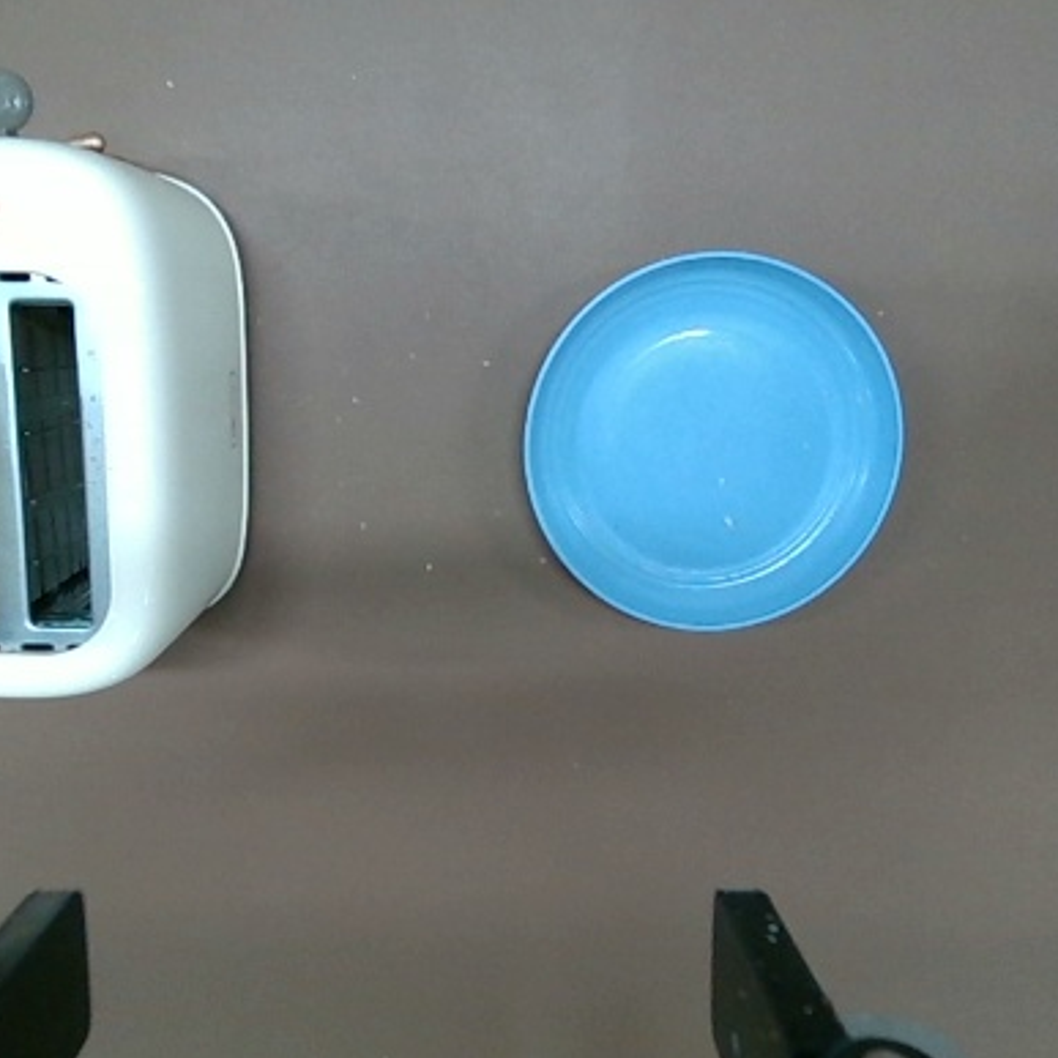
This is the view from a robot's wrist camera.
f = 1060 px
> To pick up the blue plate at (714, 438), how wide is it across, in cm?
About 19.6 cm
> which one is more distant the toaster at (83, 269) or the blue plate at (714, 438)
The blue plate
